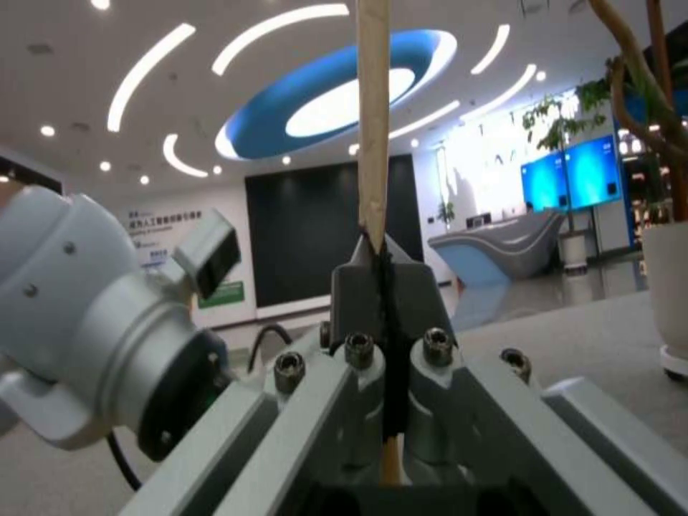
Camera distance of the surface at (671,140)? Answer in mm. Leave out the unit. 1319
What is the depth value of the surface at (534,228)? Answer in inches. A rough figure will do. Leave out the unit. 236
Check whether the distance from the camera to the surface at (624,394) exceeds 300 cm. no
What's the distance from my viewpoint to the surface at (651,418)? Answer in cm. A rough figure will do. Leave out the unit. 113
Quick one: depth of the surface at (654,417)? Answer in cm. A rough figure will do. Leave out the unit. 113
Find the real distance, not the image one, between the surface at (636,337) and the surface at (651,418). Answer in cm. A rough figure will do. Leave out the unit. 100
